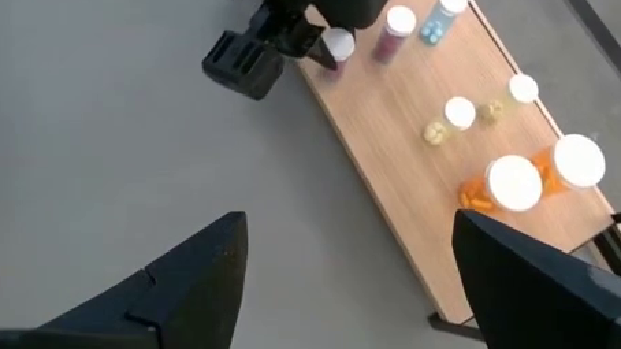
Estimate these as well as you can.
From this view, does the bottle @ 505,189 appear wider than 8.7 cm? Answer in JSON. -> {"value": false}
Is the white cap @ 577,156 narrow enough for a 9.8 cm grip? Answer in JSON. -> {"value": true}
The location of the bottle @ 505,189: how do I move the white cap @ 577,156 there, using the camera's left/right, up/down and forward/back? Use centimeters. Use signs: + is left and up and forward. Answer in JSON. -> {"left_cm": 6.7, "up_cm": -2.6, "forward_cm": -1.6}
